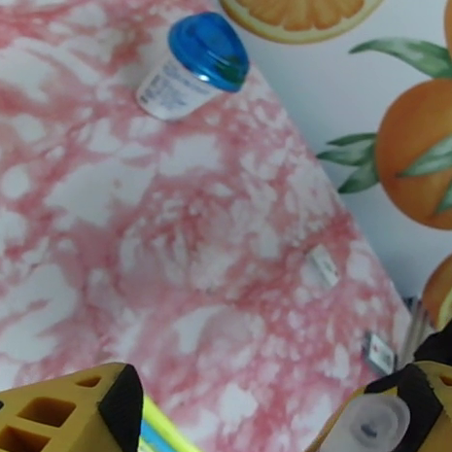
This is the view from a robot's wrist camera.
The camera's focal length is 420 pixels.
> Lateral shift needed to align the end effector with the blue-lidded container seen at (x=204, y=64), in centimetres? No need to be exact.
6 cm left.
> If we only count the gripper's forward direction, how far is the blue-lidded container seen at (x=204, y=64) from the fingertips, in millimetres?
328 mm.
